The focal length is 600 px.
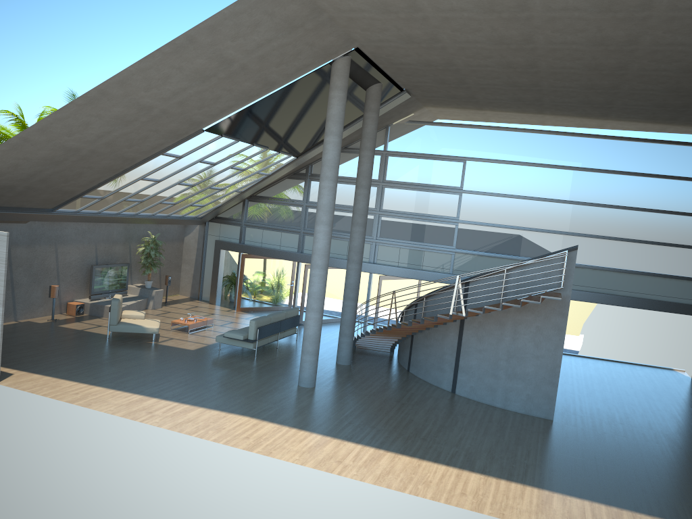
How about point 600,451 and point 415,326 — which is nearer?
point 600,451

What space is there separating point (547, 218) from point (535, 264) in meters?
5.50

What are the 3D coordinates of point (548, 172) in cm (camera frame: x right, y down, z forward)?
(583, -250, 1728)

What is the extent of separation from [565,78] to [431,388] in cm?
739

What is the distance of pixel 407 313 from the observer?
608 inches

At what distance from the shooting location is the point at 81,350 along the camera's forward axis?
13642mm

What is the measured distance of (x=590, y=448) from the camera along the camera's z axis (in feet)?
36.0

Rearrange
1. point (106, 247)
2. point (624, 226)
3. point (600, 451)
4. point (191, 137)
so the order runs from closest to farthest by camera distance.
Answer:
point (600, 451)
point (191, 137)
point (624, 226)
point (106, 247)

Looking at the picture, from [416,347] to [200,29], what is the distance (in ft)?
28.9

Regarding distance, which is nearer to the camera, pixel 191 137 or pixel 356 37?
pixel 356 37

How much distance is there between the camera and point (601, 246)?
17170 millimetres

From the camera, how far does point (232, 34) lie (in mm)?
9846

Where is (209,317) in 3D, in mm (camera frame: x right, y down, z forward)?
(-3922, 1684, 17261)

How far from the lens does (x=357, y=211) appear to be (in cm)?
1462

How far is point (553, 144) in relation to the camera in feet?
56.5

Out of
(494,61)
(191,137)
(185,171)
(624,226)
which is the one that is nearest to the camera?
(494,61)

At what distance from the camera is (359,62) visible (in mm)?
12733

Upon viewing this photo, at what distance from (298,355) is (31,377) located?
20.4ft

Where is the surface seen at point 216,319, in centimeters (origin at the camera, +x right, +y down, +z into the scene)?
(-404, 187, 1871)

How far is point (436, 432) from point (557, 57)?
24.1ft

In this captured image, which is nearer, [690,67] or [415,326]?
[690,67]

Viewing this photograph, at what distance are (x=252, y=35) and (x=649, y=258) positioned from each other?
506 inches

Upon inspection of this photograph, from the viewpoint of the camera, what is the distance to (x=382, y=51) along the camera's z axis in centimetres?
1227
